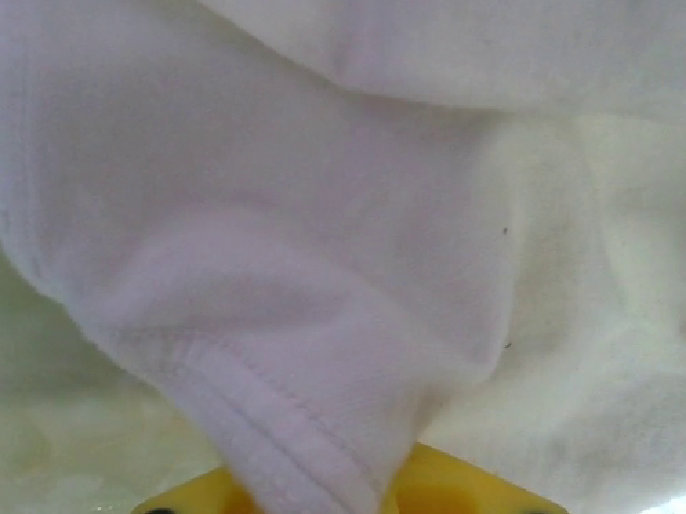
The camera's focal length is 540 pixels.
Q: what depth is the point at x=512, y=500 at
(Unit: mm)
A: 67 millimetres
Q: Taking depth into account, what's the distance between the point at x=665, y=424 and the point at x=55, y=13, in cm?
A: 15.9 centimetres
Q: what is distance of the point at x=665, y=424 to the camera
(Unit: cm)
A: 12.8 centimetres
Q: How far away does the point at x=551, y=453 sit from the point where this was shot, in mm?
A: 128 millimetres
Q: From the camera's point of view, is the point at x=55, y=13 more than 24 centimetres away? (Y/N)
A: N
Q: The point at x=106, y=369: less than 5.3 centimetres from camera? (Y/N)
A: N
